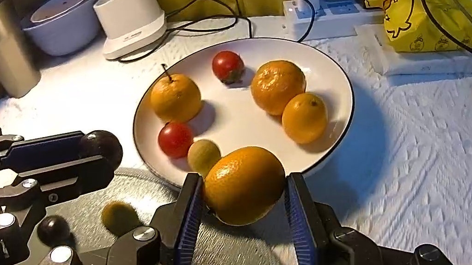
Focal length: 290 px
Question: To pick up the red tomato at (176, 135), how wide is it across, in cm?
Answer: Approximately 2.7cm

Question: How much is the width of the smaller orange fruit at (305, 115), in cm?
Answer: Approximately 3.3cm

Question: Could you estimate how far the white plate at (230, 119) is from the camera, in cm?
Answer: Approximately 24.0cm

